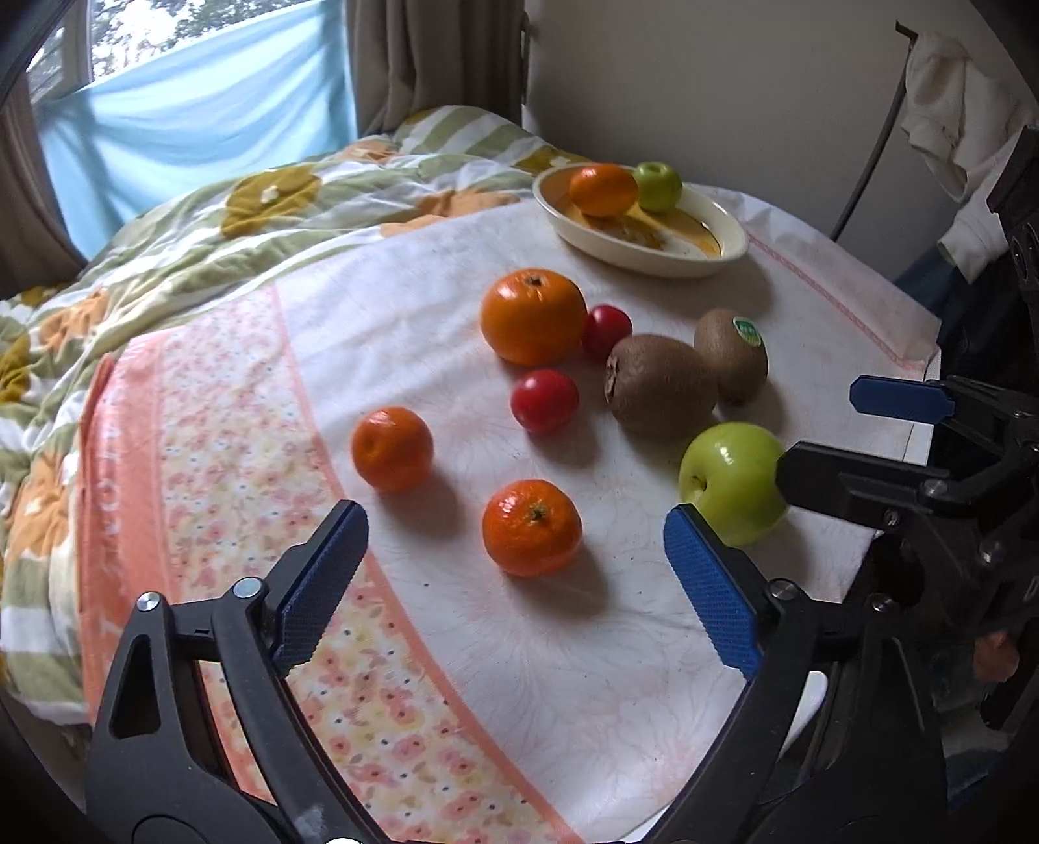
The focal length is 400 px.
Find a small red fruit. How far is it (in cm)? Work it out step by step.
Pixel: (543, 402)
Edge pixels: (517, 421), (571, 378)
Span in the image = sqrt((571 - 517)^2 + (421 - 378)^2) = 69 px
Actual span ≈ 3.3 cm
Depth = focal length * actual span / span in the image = 400 * 3.3 / 69 = 19.1 cm
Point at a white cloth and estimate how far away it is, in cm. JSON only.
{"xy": [593, 675], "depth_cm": 12.6}
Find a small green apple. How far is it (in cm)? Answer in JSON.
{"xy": [726, 476], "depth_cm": 14.0}
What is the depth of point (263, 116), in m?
0.88
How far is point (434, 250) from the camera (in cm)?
29.5
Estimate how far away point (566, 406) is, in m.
0.18
